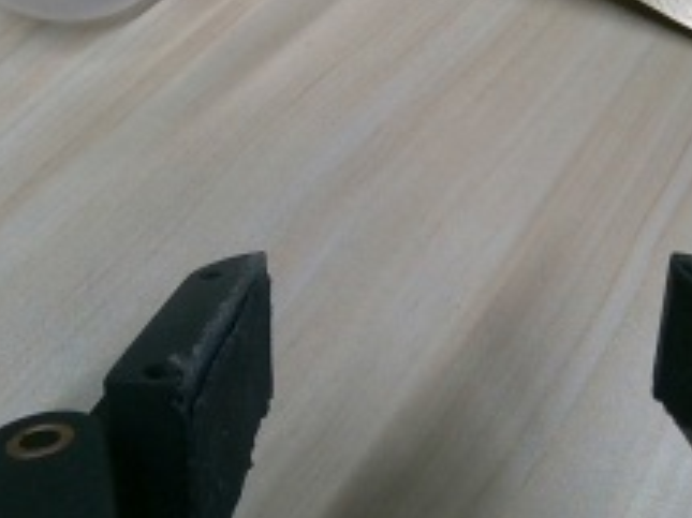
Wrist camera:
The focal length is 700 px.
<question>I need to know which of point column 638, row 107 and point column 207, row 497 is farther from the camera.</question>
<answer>Point column 638, row 107</answer>
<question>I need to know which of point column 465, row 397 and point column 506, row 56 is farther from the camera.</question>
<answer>Point column 506, row 56</answer>
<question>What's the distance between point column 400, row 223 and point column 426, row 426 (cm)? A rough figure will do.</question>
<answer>4 cm</answer>
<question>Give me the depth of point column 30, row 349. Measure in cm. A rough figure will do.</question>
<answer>13 cm</answer>
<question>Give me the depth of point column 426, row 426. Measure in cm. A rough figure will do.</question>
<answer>13 cm</answer>
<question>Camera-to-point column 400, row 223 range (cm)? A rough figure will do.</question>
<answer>15 cm</answer>
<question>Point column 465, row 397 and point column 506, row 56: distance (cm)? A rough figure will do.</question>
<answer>9 cm</answer>
